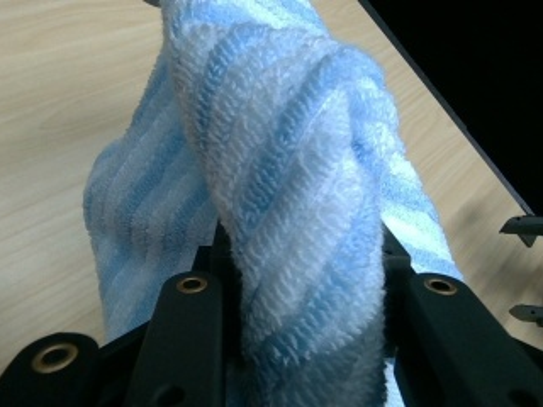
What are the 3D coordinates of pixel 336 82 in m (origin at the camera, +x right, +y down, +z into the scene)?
(0.014, -0.027, 0.081)

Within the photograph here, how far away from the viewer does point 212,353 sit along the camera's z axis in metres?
0.055

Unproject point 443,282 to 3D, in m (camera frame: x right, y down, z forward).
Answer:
(0.034, 0.016, 0.074)

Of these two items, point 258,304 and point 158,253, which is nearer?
point 258,304

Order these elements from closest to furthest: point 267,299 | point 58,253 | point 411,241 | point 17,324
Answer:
1. point 267,299
2. point 411,241
3. point 17,324
4. point 58,253

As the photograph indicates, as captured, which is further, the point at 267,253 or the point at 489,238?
the point at 489,238

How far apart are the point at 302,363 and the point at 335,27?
17.68 inches

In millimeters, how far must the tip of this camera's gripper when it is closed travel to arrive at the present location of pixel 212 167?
38

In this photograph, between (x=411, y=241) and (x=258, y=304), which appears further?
(x=411, y=241)

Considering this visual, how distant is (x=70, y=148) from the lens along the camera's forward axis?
0.261 m

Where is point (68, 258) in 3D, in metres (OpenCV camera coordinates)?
(-0.132, 0.036, 0.236)

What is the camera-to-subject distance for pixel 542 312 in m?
0.311

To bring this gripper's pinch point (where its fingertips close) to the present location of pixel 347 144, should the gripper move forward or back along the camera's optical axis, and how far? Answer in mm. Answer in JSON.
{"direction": "back", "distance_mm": 37}

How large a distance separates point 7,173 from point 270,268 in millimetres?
245

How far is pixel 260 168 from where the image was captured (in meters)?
0.077

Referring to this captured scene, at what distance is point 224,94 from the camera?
3.32 inches

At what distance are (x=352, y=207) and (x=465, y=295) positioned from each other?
1.06 inches

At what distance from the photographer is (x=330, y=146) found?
0.243 feet

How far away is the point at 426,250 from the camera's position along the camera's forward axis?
108mm

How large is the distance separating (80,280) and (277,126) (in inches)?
8.31

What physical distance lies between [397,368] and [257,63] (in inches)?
2.82

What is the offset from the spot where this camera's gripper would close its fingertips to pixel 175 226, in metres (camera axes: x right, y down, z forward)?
(-0.037, 0.000, 0.003)

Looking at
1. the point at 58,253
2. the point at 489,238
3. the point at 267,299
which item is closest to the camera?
the point at 267,299

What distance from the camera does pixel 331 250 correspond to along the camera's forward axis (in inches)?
2.73

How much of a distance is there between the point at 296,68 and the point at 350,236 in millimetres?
39

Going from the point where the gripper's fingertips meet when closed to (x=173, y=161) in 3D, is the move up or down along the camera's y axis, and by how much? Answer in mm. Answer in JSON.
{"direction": "up", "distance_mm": 22}

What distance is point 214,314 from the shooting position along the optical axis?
65mm
